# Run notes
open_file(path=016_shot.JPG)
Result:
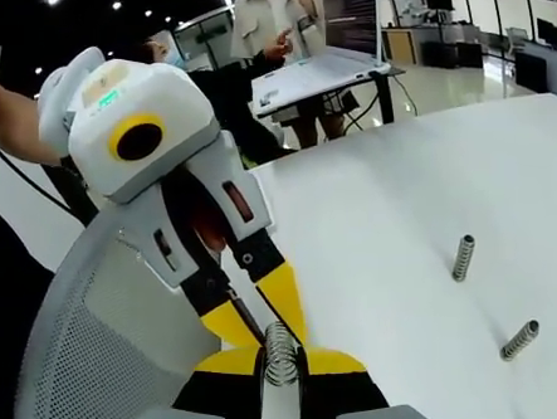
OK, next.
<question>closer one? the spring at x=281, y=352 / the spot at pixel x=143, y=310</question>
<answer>The spring at x=281, y=352</answer>
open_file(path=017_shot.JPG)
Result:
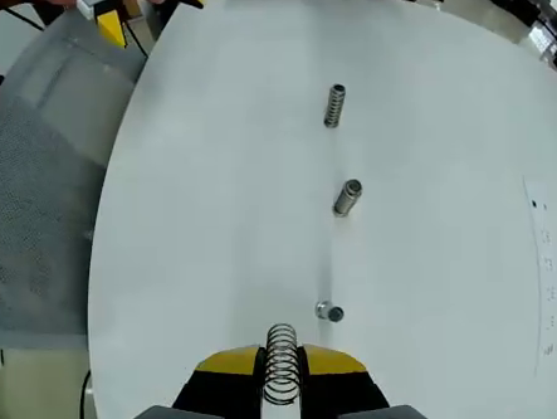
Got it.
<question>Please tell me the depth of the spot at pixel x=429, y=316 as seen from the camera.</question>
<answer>21.9 cm</answer>
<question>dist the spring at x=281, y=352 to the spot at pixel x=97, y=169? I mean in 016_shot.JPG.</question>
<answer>12.3 cm</answer>
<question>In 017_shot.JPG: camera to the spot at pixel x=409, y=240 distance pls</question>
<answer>24.4 cm</answer>
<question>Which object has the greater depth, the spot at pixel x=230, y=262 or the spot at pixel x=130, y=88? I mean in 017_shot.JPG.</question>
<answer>The spot at pixel x=130, y=88</answer>
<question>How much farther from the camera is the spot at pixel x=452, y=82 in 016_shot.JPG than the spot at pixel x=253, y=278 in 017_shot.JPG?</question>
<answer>259.4 cm</answer>
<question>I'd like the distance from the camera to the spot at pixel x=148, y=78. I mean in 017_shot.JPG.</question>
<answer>33.1 cm</answer>
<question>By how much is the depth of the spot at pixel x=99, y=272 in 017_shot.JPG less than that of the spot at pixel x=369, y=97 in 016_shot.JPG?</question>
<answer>251.6 cm</answer>
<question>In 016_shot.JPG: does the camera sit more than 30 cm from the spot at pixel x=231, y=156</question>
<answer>No</answer>
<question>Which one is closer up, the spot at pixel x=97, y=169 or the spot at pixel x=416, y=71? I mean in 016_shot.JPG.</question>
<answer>The spot at pixel x=97, y=169</answer>
